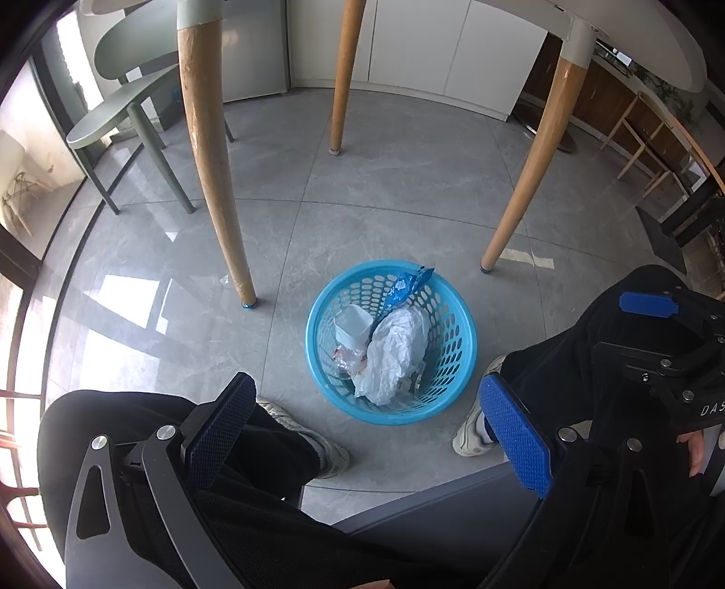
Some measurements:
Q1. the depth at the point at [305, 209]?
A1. Approx. 80.2 centimetres.

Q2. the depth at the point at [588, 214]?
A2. Approx. 96.7 centimetres.

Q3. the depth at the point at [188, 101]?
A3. Approx. 19.6 centimetres.

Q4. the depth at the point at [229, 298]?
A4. Approx. 67.5 centimetres.

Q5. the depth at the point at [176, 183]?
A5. Approx. 65.2 centimetres.

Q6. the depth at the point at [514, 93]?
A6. Approx. 98.0 centimetres.

